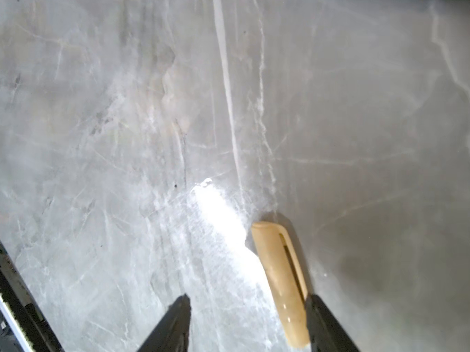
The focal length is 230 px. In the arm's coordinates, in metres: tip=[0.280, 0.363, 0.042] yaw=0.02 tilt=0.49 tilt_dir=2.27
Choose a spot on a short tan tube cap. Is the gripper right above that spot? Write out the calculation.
Short tan tube cap: pixel (281, 281)
Spot straight below the gripper: (262, 276)
Gap right in the picture ≈ 0.010 m
Gap up in the picture ≈ 0.000 m
Picture right, in the arm's axes = (cos(yaw), sin(yaw)) = (cos(0.02), sin(0.02)) = (1.000, 0.020)
Picture up, in the arm's axes = (-sin(yaw), cos(yaw)) = (-0.020, 1.000)
Move = gap right * picture right + gap up * picture up = 0.010 * (1.000, 0.020) + 0.000 * (-0.020, 1.000) = (0.010, 0.000) m
Target = tip + move = (0.280, 0.363) + (0.010, 0.000) = (0.290, 0.363) m
Distance to move = sqrt(0.010^2 + 0.000^2) = 0.010 m
Lined up (within 0.02 m)? 0.010 < 0.02, so yes
